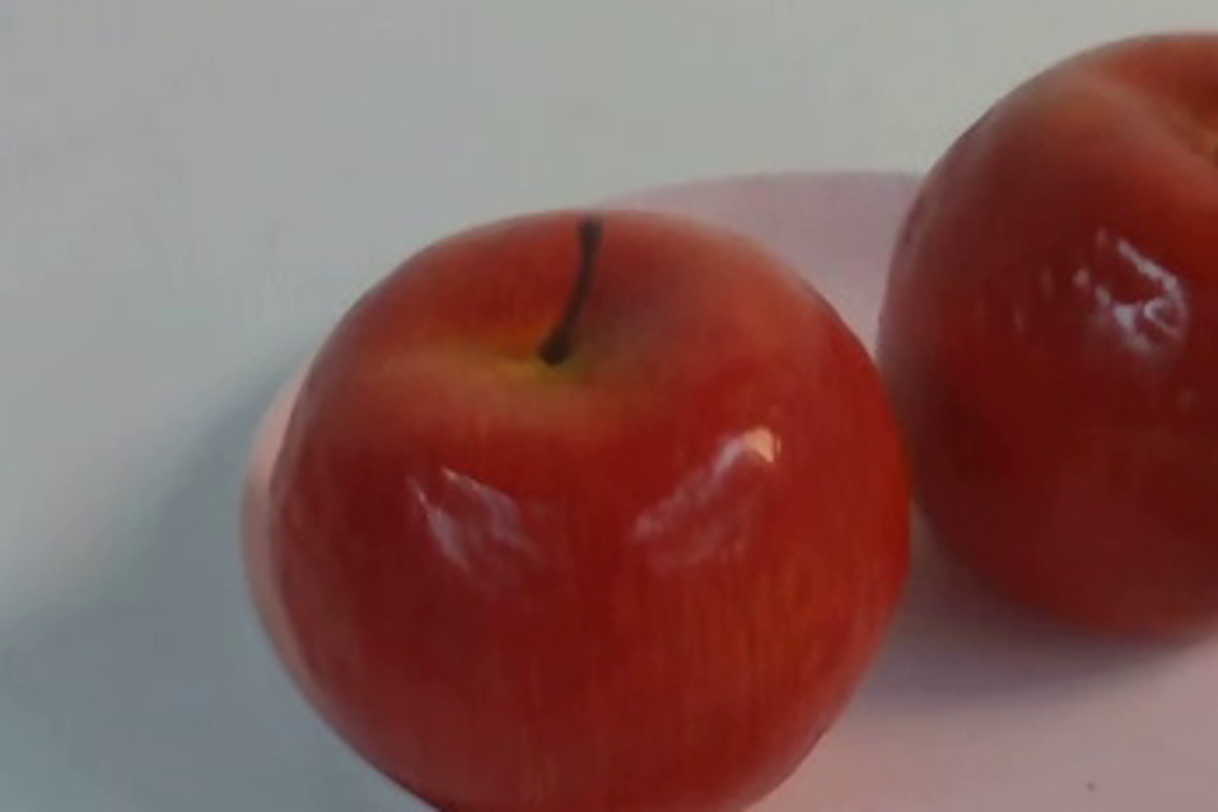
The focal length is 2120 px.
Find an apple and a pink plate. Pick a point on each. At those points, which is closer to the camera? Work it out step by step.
Apple: at (589, 498), depth ≈ 23.7 cm
Pink plate: at (1034, 796), depth ≈ 29.1 cm
Depths: 23.7 < 29.1
Closer: apple
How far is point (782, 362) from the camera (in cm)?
24.7
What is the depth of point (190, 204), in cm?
43.0
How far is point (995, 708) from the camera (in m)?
0.304
